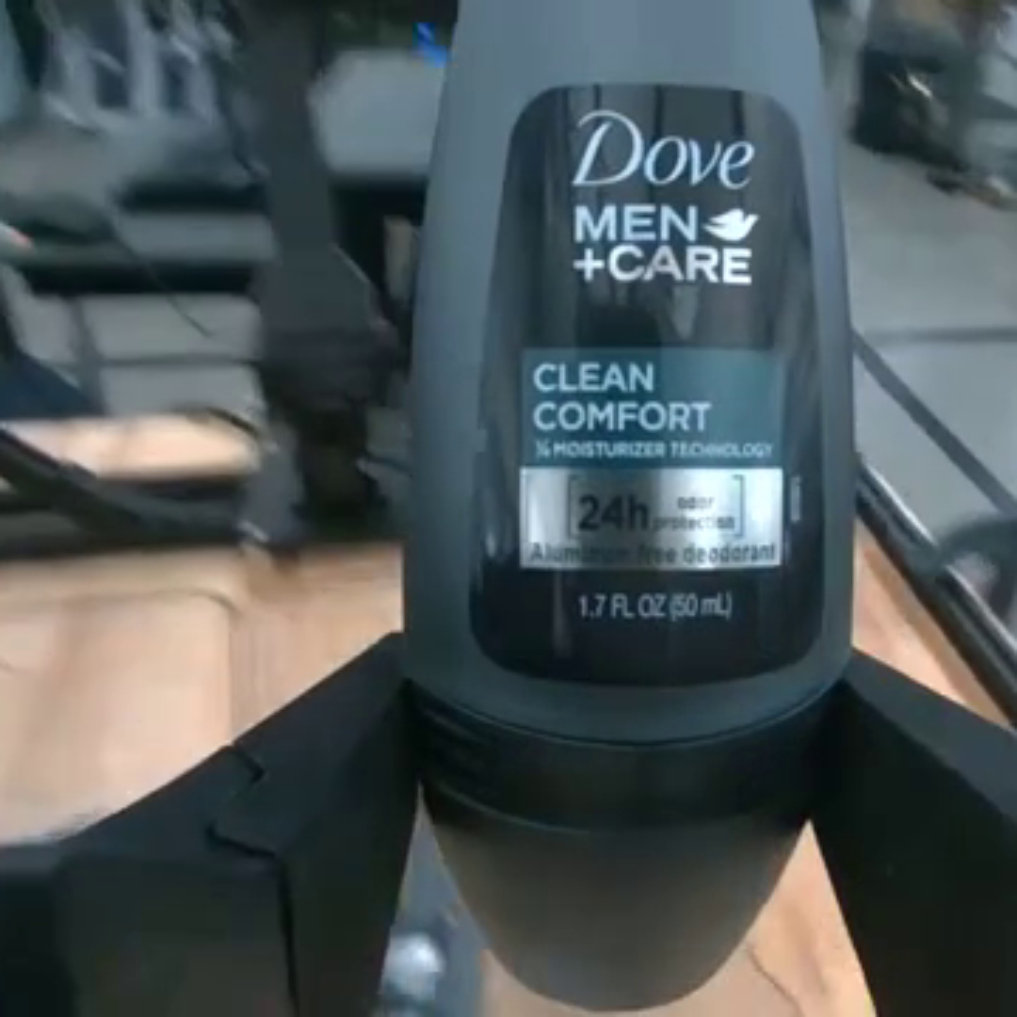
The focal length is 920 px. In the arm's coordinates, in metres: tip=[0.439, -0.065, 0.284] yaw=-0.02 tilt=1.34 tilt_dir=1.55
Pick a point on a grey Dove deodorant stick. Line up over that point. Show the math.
Grey Dove deodorant stick: at (628, 425)
Spot straight below the gripper: (629, 670)
Error right in the image ≈ -0.003 m
Error up in the image ≈ -0.007 m (measured parallel to the ground, though from here the point appears above the landing spot)
Image right, in the arm's axes = (cos(yaw), sin(yaw)) = (cos(-0.02), sin(-0.02)) = (1.000, -0.020)
Image up, in the arm's axes = (-sin(yaw), cos(yaw)) = (0.020, 1.000)
Move = error right · image right + error up · image up = -0.003 · (1.000, -0.020) + (-0.007) · (0.020, 1.000) = (-0.003, -0.007) m
Goal = tip + move = (0.439, -0.065) + (-0.003, -0.007) = (0.436, -0.072) m
Distance to move = √((-0.003)² + (-0.007)²) = 0.008 m
Lined up before moving (within 0.02 m)? 0.008 < 0.02, so yes
